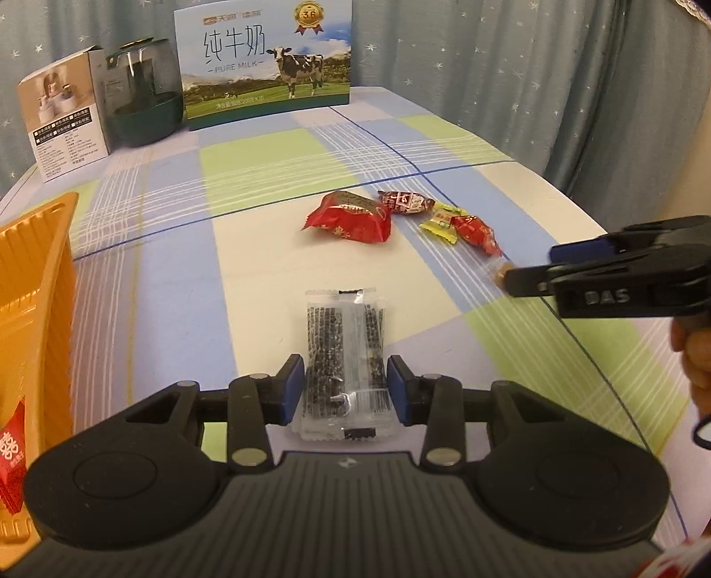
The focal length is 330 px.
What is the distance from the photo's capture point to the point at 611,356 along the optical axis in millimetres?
185

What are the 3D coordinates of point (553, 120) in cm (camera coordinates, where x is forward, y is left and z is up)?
(86.6, -70.0, 54.5)

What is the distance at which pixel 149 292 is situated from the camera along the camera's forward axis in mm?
216

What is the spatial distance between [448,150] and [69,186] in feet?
1.755

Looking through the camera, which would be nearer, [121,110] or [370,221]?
[370,221]

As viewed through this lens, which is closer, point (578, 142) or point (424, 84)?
point (424, 84)

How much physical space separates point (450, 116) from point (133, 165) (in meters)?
0.861

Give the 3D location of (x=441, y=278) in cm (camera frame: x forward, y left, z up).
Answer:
(23.7, -6.9, 0.3)

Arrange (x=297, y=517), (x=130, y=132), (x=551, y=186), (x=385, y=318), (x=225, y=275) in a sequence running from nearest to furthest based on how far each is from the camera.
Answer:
(x=297, y=517) → (x=385, y=318) → (x=225, y=275) → (x=551, y=186) → (x=130, y=132)

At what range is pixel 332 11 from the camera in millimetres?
393

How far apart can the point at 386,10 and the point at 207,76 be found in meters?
0.466

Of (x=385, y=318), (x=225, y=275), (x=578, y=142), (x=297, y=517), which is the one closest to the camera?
(x=297, y=517)

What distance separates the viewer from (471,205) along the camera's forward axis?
30.7 cm

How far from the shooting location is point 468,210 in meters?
0.302

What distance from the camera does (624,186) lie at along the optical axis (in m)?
0.835

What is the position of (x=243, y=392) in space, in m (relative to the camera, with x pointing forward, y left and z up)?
(0.090, 0.030, -0.032)

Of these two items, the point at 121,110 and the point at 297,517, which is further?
the point at 121,110

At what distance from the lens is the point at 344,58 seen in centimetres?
45.9

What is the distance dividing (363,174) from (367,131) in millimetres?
132

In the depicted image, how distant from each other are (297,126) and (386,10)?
1.464ft

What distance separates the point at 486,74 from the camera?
0.828 m

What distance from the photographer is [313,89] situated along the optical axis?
47.9cm

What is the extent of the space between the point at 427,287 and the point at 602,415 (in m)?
0.157
